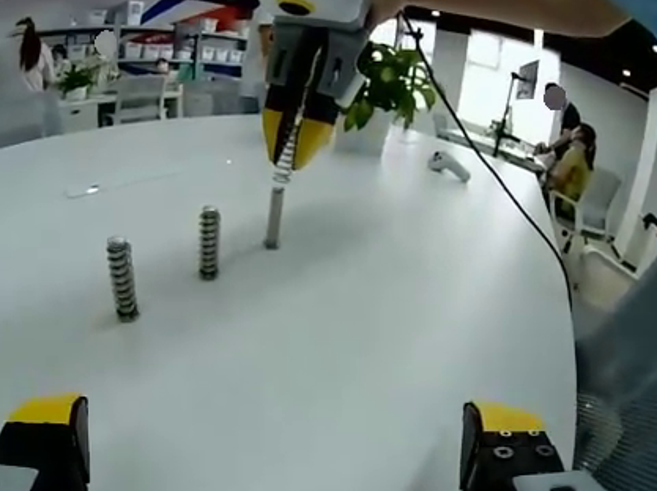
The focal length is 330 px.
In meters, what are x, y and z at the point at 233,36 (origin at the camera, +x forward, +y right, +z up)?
(5.072, -1.602, 3.862)

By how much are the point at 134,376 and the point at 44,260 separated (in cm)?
17.0

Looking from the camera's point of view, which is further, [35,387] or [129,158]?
[129,158]

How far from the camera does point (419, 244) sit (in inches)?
15.23

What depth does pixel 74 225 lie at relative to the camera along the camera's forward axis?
28.1cm

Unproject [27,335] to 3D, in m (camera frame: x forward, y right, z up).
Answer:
(0.146, -0.195, -0.060)

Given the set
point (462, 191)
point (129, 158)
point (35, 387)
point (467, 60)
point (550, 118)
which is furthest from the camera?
point (467, 60)

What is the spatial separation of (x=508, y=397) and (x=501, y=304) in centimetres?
12.6

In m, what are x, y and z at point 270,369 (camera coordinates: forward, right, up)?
(0.184, -0.033, -0.073)

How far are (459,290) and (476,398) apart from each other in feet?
0.452

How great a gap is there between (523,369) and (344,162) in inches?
22.98

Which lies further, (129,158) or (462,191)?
(462,191)

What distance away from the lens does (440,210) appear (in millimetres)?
532

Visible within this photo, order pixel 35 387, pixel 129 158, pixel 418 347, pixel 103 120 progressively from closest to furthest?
pixel 35 387
pixel 418 347
pixel 129 158
pixel 103 120

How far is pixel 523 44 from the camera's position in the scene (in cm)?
409.2

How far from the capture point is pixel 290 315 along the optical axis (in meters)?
0.232

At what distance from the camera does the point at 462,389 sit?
19.2cm

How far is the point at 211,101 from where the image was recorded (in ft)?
8.378

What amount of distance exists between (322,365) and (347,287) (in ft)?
0.306

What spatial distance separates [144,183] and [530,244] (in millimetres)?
608

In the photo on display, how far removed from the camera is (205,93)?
8.140ft

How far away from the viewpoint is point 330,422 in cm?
15.8
